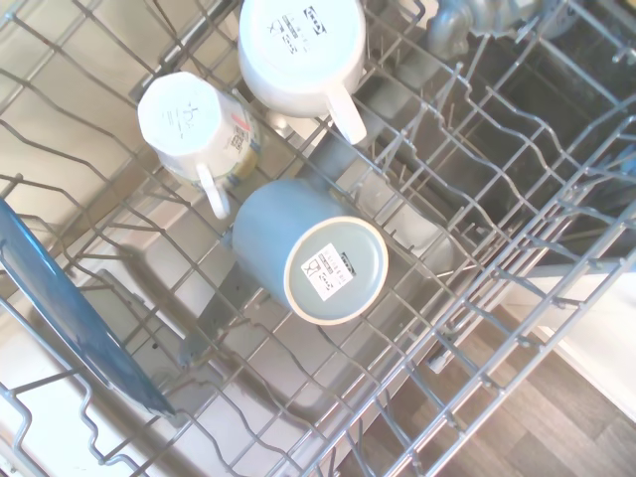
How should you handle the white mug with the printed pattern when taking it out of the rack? Grip it gently but firmly and lift it clear of the wire tines so that it doesn't knock against the other mugs.
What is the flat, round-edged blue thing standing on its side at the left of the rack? It looks like a blue plate.
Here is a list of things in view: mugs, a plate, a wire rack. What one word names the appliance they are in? Dishwasher
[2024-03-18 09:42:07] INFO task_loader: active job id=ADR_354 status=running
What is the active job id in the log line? The active job id is ADR_354.
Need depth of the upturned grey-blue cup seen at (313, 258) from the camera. 377 mm
